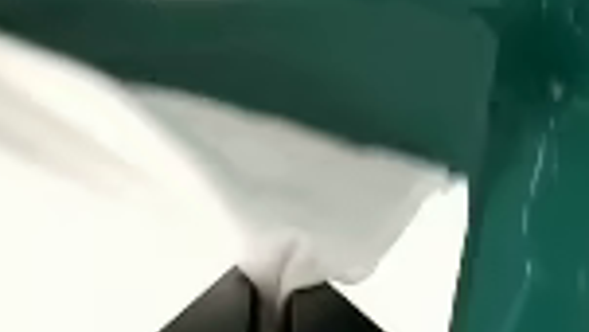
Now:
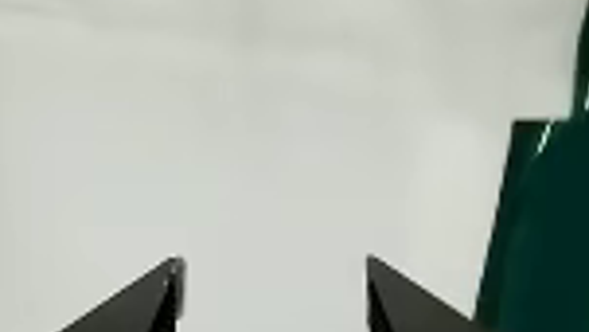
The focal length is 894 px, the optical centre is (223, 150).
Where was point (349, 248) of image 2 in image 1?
out of view
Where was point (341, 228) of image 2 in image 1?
out of view
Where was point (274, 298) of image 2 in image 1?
out of view
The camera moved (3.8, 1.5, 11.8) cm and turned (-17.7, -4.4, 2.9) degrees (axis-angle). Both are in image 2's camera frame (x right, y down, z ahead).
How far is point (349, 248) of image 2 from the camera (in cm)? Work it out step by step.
Same point in image 1: out of view, so can't triangulate
Depth ≈ 28.5 cm
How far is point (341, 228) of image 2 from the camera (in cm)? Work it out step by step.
Same point in image 1: out of view, so can't triangulate
Depth ≈ 28.2 cm
